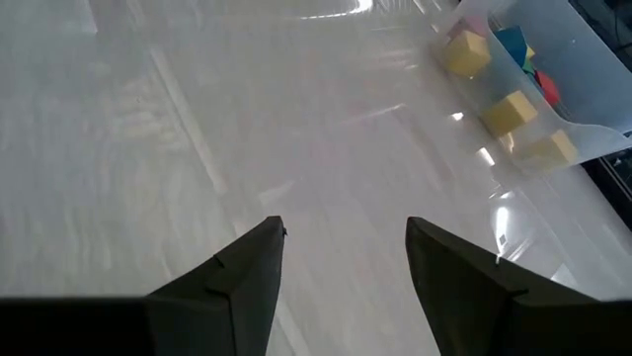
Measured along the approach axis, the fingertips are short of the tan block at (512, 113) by twenty-one centimetres.
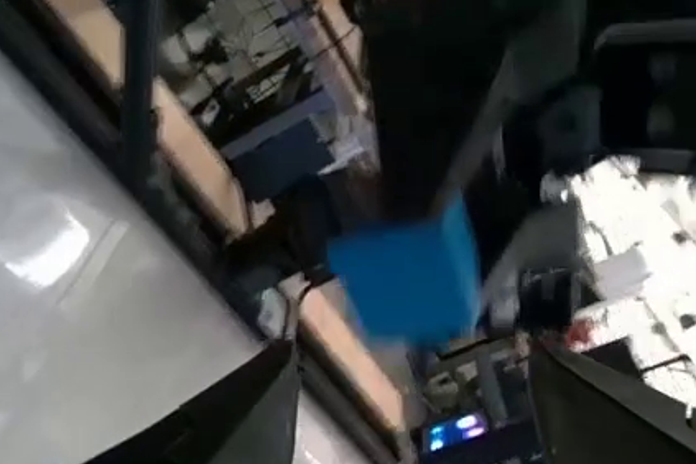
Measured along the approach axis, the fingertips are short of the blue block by two centimetres.
